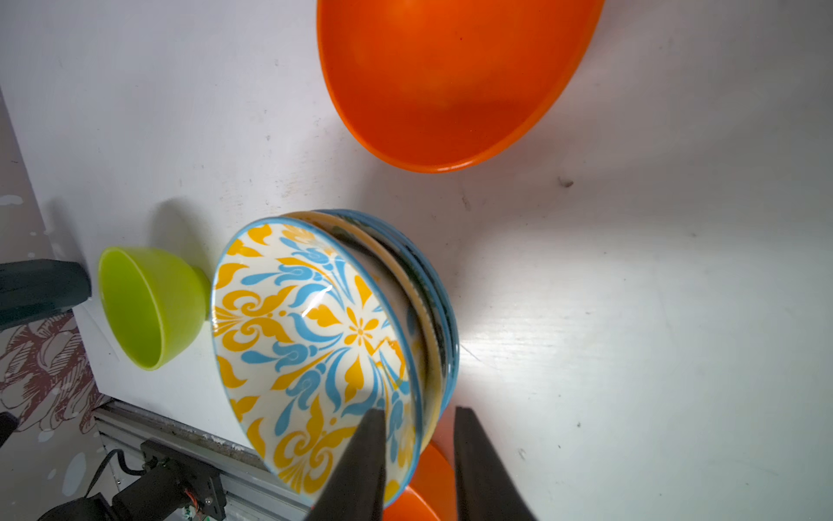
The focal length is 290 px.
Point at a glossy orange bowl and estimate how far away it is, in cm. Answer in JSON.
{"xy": [447, 74], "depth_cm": 15.2}
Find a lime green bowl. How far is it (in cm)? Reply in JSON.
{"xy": [154, 290], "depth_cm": 24.2}
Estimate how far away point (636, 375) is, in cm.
15.2
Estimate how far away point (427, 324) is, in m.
0.109
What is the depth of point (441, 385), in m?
0.114
